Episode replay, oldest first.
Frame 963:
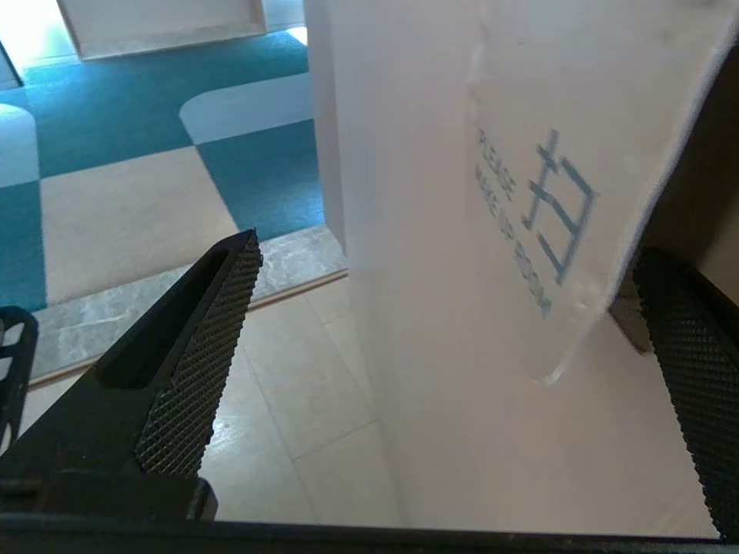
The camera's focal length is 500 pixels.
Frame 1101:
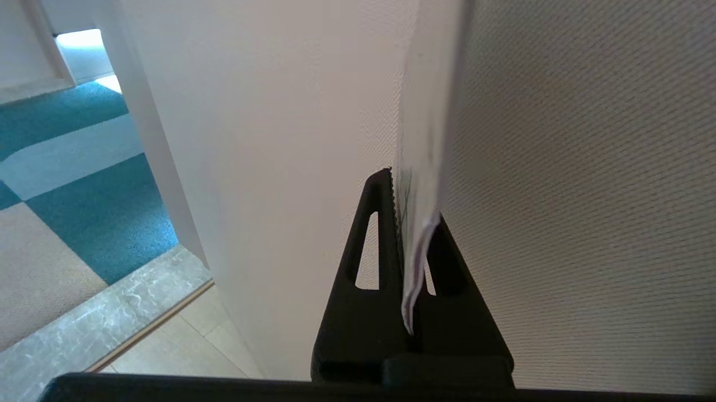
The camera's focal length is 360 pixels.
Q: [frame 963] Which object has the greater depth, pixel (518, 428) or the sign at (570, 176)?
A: pixel (518, 428)
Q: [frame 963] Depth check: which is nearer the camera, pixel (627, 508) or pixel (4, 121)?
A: pixel (627, 508)
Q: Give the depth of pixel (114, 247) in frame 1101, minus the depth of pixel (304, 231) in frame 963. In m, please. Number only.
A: -0.26
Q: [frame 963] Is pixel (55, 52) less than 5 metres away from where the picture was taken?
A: yes
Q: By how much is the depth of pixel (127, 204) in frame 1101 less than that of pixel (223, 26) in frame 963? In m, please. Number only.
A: 1.35
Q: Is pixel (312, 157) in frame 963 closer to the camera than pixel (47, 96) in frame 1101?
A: yes
